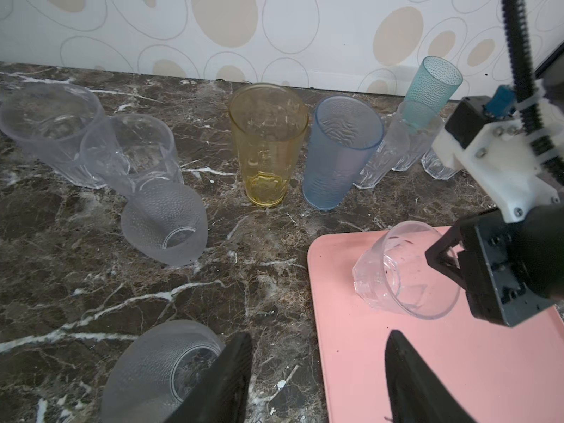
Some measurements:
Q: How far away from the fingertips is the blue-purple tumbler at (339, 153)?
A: 19.8cm
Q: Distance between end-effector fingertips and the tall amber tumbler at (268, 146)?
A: 18.9cm
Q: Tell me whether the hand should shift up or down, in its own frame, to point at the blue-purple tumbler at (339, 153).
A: up
